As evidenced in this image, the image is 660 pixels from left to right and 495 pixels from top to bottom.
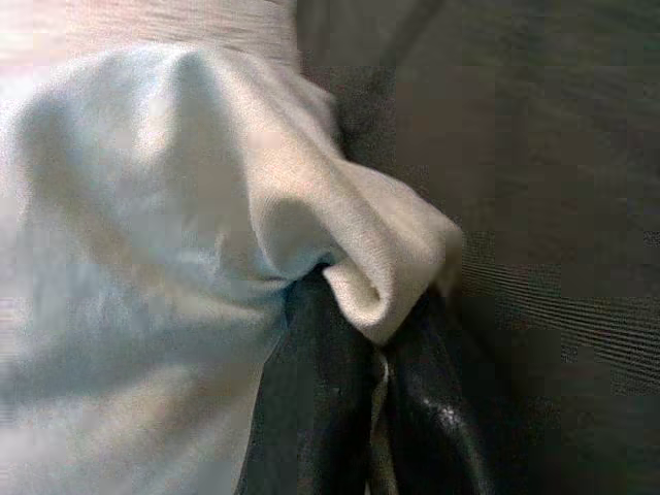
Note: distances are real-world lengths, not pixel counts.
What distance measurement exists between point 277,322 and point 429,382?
3.5 cm

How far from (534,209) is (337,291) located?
0.346 feet

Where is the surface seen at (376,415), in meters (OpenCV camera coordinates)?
(0.007, 0.027, 0.067)

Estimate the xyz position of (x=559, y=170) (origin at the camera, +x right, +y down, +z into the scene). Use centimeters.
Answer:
(7.7, -2.5, 14.0)

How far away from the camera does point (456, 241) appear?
3.45 inches

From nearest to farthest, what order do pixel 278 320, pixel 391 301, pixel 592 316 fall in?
pixel 391 301 → pixel 278 320 → pixel 592 316

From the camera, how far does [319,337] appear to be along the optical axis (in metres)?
0.065

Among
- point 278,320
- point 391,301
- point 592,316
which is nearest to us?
point 391,301

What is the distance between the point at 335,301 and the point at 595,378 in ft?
0.302

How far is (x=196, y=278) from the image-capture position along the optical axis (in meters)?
0.082

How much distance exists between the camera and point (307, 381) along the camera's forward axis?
0.062m

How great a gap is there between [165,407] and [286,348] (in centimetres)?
3.1

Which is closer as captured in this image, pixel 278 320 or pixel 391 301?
pixel 391 301

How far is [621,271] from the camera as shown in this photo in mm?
115

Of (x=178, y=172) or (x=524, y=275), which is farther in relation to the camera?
(x=524, y=275)

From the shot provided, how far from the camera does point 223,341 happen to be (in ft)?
0.272

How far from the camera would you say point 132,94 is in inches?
3.30

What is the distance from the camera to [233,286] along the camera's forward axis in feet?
0.268

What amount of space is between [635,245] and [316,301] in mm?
95

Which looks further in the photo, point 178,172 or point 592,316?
point 592,316

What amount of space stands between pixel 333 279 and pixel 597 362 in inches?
3.62

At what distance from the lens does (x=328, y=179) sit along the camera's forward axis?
7.1cm

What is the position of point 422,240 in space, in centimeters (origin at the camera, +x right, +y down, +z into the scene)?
(1.6, -0.1, 7.2)
